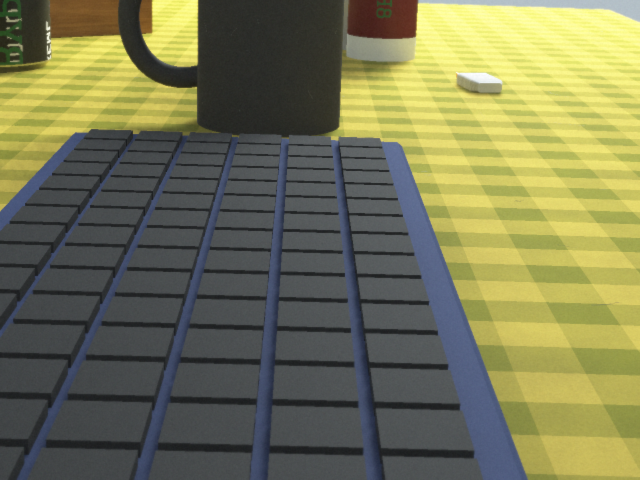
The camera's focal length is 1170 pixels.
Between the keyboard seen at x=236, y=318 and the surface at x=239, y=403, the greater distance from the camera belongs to the keyboard seen at x=236, y=318.
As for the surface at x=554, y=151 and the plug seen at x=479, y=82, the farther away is the plug seen at x=479, y=82.
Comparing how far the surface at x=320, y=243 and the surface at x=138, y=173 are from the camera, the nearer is the surface at x=320, y=243.
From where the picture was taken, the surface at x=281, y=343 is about 24 cm away.
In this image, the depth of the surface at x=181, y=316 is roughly 27 cm.
